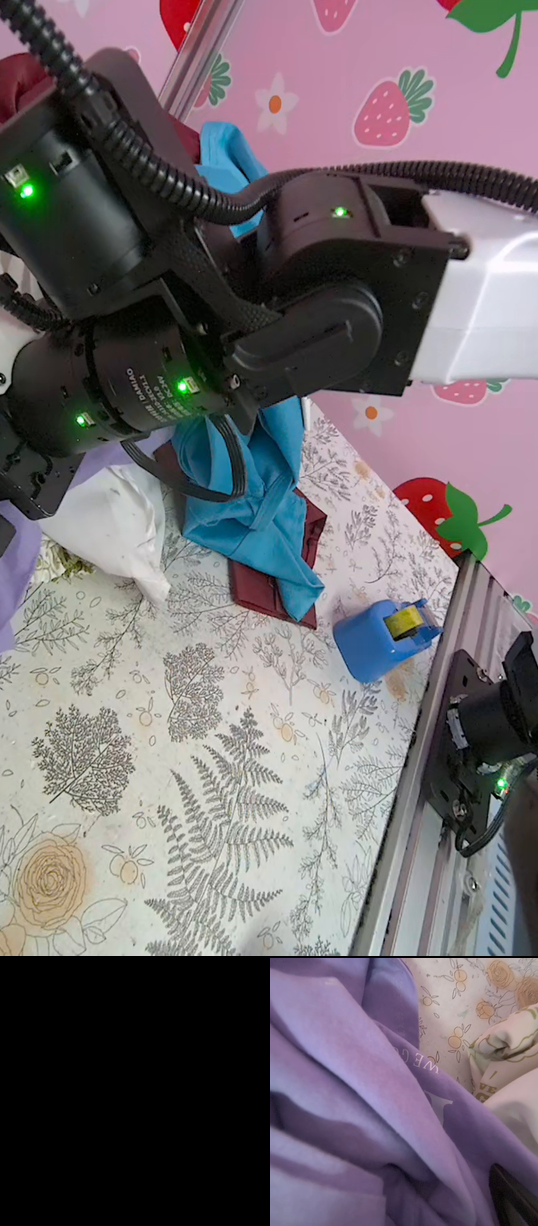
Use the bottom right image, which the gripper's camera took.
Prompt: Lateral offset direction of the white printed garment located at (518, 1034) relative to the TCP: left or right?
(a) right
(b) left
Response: a

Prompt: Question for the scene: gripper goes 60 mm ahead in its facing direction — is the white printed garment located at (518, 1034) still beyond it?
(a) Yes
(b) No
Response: b

